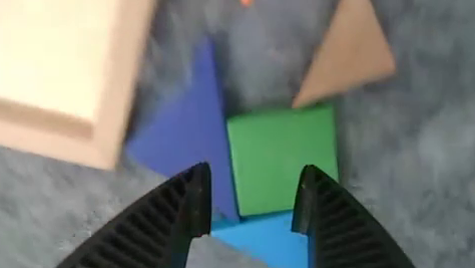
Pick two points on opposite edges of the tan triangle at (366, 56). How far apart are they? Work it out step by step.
True size ≈ 2.5 cm
Opposite edges: (324, 37), (395, 70)
Size in pixels = √((395 - 324)² + (70 - 37)²) = 78 px
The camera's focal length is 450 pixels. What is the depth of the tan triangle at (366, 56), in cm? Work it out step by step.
Distance = focal length × true size / size in pixels = 450 × 2.5 / 78 = 14.4 cm
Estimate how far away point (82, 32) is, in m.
0.146
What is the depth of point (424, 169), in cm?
16.2
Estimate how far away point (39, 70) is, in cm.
15.2
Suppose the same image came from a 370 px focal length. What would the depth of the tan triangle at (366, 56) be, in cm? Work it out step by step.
Distance = focal length × true size / size in pixels = 370 × 2.5 / 78 = 11.9 cm
